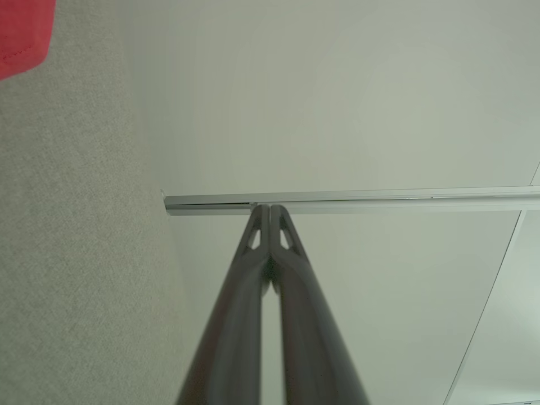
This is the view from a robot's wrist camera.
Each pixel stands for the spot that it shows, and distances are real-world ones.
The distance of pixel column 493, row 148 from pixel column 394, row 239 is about 31.5 cm.
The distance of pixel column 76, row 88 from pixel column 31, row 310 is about 17.4 cm.
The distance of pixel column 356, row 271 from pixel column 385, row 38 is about 58.5 cm.
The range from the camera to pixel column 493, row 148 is 60.7 cm.
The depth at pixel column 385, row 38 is 56.7 cm.
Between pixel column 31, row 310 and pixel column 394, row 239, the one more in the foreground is pixel column 31, row 310.
